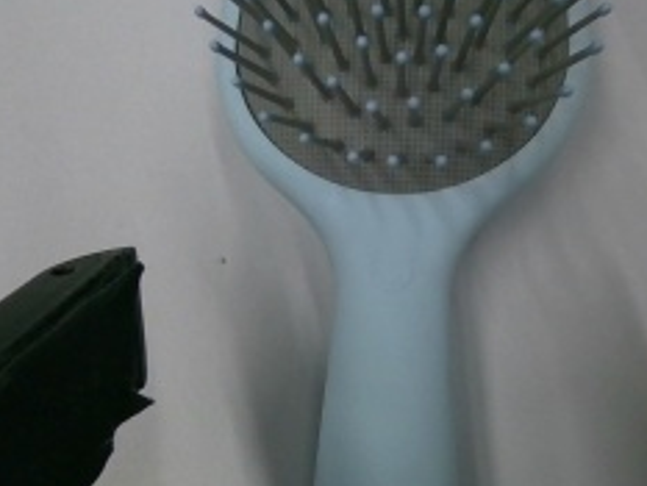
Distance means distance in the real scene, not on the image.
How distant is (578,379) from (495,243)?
0.098 feet

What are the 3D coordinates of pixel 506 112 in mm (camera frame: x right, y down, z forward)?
(32, -22, 101)

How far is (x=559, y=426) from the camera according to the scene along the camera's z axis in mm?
109

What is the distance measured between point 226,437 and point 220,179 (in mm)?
51

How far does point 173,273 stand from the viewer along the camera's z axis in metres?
0.13

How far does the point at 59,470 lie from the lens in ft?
0.22

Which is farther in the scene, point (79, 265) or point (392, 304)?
point (392, 304)

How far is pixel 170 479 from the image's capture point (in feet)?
0.39

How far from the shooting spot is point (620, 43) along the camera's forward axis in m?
0.12

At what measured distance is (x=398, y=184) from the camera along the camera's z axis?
0.10m

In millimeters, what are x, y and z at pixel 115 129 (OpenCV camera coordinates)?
(-44, -25, 134)

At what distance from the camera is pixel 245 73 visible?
0.11 meters

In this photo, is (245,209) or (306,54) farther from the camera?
(245,209)

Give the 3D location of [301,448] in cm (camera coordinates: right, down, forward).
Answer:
(-0.4, 3.9, 11.6)

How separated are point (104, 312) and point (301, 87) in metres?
0.05

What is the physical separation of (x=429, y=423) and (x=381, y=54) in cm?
6.1

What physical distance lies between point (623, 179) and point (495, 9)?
0.04 metres

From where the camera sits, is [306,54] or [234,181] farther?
[234,181]

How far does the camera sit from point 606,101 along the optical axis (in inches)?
4.70

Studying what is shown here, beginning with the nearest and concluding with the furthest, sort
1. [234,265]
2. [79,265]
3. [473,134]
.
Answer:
[79,265]
[473,134]
[234,265]

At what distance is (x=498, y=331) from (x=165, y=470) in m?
0.07

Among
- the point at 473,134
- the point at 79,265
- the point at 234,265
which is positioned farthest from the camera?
the point at 234,265

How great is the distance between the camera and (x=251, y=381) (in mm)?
119
